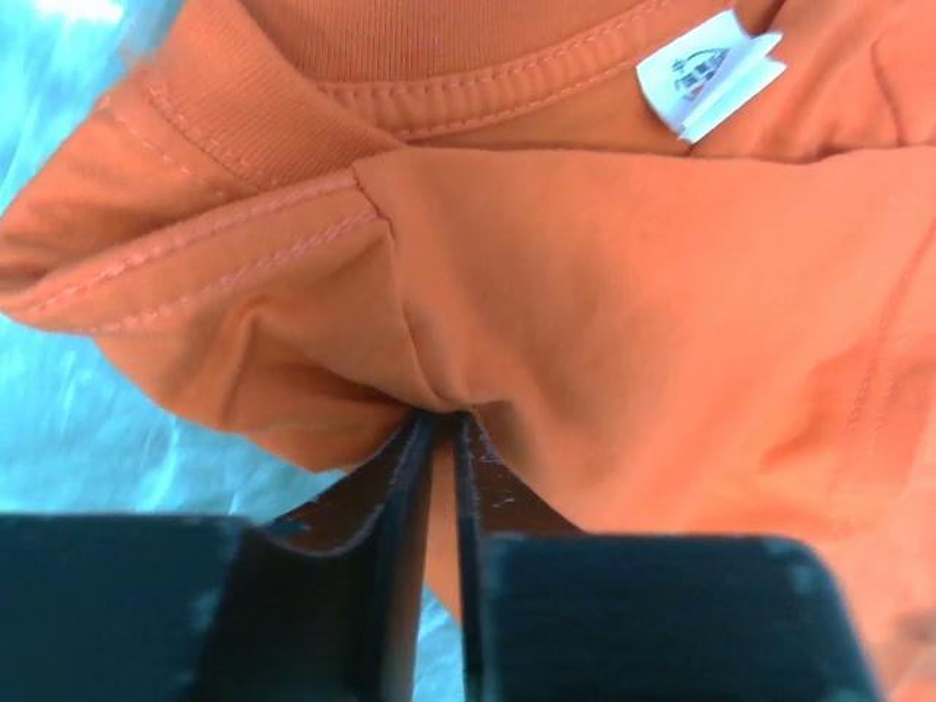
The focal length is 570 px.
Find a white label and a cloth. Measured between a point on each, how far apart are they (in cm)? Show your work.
White label: pixel (696, 81), depth ≈ 12.1 cm
Cloth: pixel (340, 215), depth ≈ 10.6 cm
Offset in the image plane ≈ 7.9 cm
Depth offset = 12.1 - 10.6 = 1.5 cm
Straight-line distance = sqrt(offset in the image plane^2 + depth offset^2) = sqrt(7.9^2 + 1.5^2) = 8.0 cm
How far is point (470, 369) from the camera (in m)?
0.133
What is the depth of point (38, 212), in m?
0.095
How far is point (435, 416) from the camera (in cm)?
13.4
